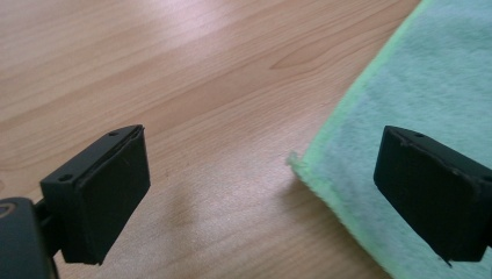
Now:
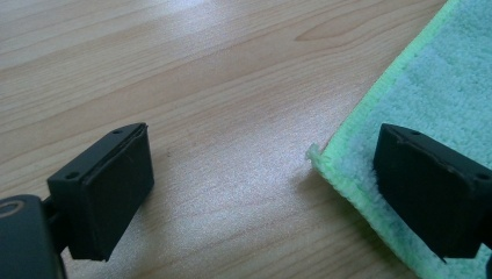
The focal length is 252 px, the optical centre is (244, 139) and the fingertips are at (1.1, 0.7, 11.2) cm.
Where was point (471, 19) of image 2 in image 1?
[420, 41]
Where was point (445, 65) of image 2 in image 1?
[397, 83]
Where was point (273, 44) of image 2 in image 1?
[251, 74]
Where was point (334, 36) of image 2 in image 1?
[304, 63]
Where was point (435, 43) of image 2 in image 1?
[390, 63]
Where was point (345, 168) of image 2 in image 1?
[319, 172]
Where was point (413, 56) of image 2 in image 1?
[371, 75]
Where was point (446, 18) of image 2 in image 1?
[398, 41]
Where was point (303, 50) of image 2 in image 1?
[277, 77]
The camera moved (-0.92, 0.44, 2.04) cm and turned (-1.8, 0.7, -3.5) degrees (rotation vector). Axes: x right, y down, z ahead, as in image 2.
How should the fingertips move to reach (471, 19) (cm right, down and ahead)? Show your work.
In image 1: (420, 41)
Lens distortion: small
With the camera's turn undone = (420, 41) rotated by (1.8, -0.7, 3.5) degrees = (423, 44)
Parallax in x = 423 - 471 = -48 px
Pixels from centre = 423 - 244 = 179 px
Depth = (focal length × move right - pixels from centre × move ahead) / parallax = (252 × (-0.92) - 179 × 2.04) / (-48) = (-231.84 - 365.16) / (-48) = -597 / (-48) = 12.4 cm
Right of the camera = (x - centre x) × depth / focal length = (471 - 244) × 12.4 / 252 = 11.2 cm
Down from the camera = (y - centre y) × depth / focal length = (19 - 139) × 12.4 / 252 = -5.9 cm
From the fingertips = (right, down, depth) - fingertips = (11.2, -5.9, 12.4) - (1.1, 0.7, 11.2) = (10.1, -6.6, 1.2) cm
Between the fingers? no
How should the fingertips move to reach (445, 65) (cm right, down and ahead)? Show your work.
In image 1: (397, 83)
Lens distortion: small
With the camera's turn undone = (397, 83) rotated by (1.8, -0.7, 3.5) degrees = (397, 84)
Parallax in x = 397 - 445 = -48 px
Pixels from centre = 397 - 244 = 153 px
Depth = (focal length × move right - pixels from centre × move ahead) / parallax = (252 × (-0.92) - 153 × 2.04) / (-48) = (-231.84 - 312.12) / (-48) = -543.96 / (-48) = 11.3 cm
Right of the camera = (x - centre x) × depth / focal length = (445 - 244) × 11.3 / 252 = 9.0 cm
Down from the camera = (y - centre y) × depth / focal length = (65 - 139) × 11.3 / 252 = -3.3 cm
From the fingertips = (right, down, depth) - fingertips = (9.0, -3.3, 11.3) - (1.1, 0.7, 11.2) = (7.9, -4.0, 0.1) cm
Between the fingers? no
